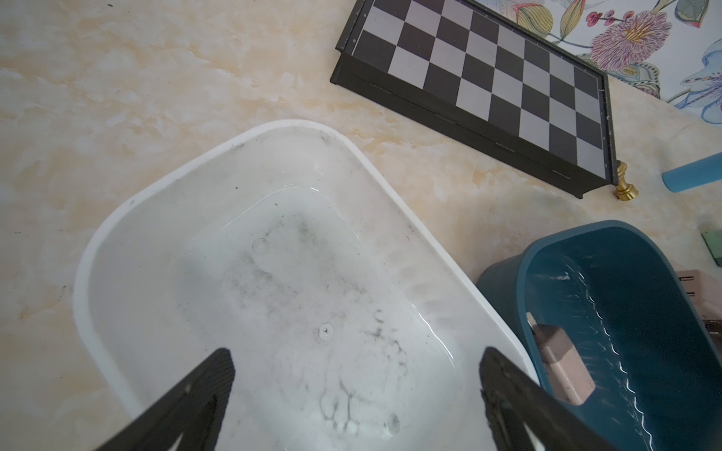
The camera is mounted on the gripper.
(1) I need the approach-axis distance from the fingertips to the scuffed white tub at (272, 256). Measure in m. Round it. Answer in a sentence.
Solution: The along-axis distance from the fingertips to the scuffed white tub at (272, 256) works out to 0.10 meters.
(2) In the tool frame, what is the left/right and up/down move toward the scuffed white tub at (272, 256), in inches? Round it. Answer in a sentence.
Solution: In the gripper frame, pointing the fingers straight at the scuffed white tub at (272, 256) calls for a shift of 3 inches to the left and 1 inch down.
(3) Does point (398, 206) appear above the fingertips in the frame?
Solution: Yes.
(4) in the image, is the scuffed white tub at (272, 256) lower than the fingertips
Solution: No.
